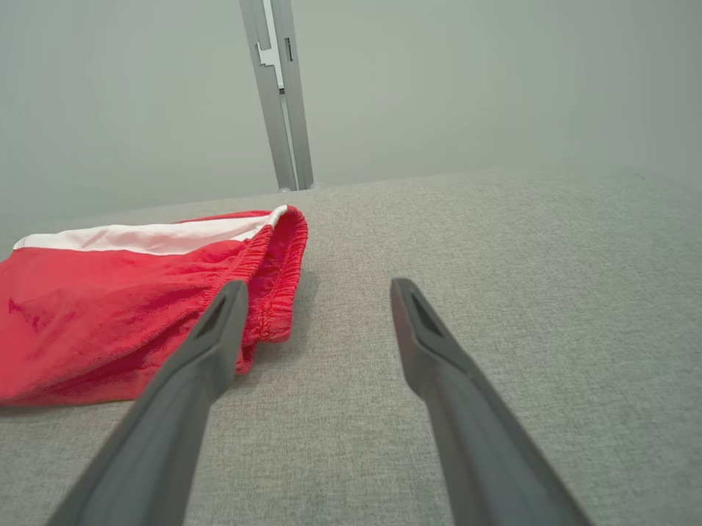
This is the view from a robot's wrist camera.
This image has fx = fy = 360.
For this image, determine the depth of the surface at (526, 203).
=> 36.2 cm
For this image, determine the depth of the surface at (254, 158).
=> 69.3 cm
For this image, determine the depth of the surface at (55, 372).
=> 17.5 cm
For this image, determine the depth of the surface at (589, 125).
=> 71.4 cm
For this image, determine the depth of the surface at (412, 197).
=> 38.8 cm
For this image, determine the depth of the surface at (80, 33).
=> 53.6 cm
